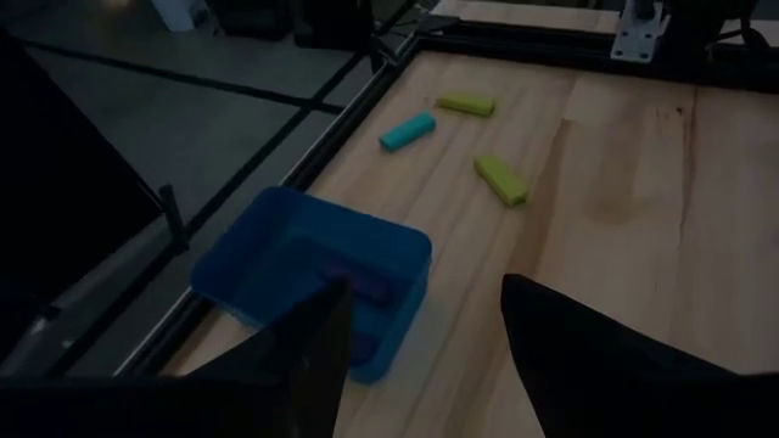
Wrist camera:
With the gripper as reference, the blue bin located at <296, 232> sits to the left.
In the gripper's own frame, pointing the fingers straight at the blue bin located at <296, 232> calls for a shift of 4.5 inches to the left and 4.0 inches down.
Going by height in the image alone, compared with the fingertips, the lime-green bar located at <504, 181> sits higher.
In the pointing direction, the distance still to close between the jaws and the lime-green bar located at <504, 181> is 12.5 inches.
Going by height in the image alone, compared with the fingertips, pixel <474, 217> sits higher.
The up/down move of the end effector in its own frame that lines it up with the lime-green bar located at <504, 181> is 1.9 inches down.
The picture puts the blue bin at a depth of 16.7 inches.
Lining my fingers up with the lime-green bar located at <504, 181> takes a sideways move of 4.3 inches to the right.
